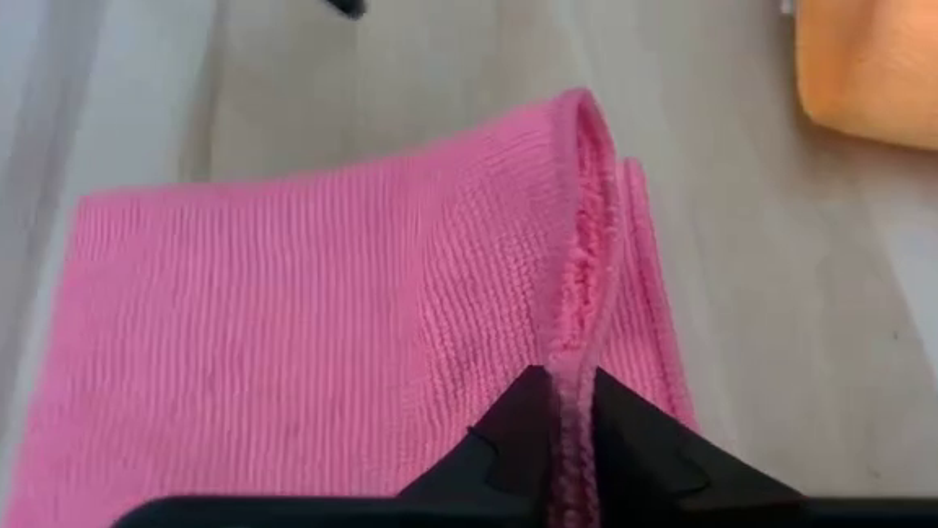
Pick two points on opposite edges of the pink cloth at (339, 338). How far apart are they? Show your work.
Real size ≈ 16.7 cm
Edges: (50, 339), (672, 337)
Apparent size = √((672 − 50)² + (339 − 337)²) = 622 px
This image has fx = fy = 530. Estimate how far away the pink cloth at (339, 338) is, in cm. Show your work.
Depth = focal length × real size ÷ apparent size = 530 × 16.7 ÷ 622 = 14.2 cm
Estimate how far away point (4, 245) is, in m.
0.159
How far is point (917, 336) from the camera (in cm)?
12.8
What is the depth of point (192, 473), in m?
0.127
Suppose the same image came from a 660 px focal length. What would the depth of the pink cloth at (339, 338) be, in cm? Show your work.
Depth = focal length × real size ÷ apparent size = 660 × 16.7 ÷ 622 = 17.7 cm
